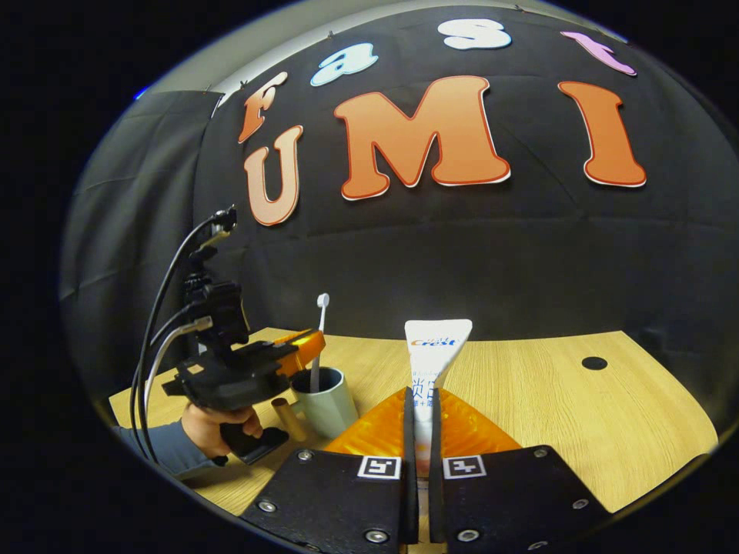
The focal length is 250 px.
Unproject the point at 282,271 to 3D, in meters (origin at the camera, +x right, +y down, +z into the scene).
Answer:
(-0.252, -0.017, 0.680)

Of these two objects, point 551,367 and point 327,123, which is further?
point 327,123

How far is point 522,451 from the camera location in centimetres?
5.2

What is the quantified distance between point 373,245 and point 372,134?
0.274 meters

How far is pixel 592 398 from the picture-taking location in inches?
7.69

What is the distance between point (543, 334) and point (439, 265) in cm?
28.1

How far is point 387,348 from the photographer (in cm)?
53.0

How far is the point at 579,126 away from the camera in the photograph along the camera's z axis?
0.241 meters

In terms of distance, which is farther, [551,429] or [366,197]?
[366,197]

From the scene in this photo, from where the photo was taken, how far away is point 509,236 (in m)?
0.387

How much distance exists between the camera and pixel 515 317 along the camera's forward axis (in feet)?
1.410

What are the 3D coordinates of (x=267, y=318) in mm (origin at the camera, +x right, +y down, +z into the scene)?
(-356, 154, 793)

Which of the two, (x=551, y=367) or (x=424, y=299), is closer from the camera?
(x=551, y=367)

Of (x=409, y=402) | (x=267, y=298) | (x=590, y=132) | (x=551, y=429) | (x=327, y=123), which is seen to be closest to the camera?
(x=409, y=402)

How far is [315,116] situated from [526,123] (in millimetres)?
489

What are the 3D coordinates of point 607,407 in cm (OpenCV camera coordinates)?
(30.1, 20.1, 16.3)

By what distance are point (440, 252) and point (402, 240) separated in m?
0.083

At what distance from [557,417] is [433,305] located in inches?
13.82

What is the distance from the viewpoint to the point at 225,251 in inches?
31.95

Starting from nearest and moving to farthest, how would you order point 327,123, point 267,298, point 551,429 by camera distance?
point 551,429 < point 327,123 < point 267,298

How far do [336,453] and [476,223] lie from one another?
439 millimetres

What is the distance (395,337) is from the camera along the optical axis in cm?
57.2

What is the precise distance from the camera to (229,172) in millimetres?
714
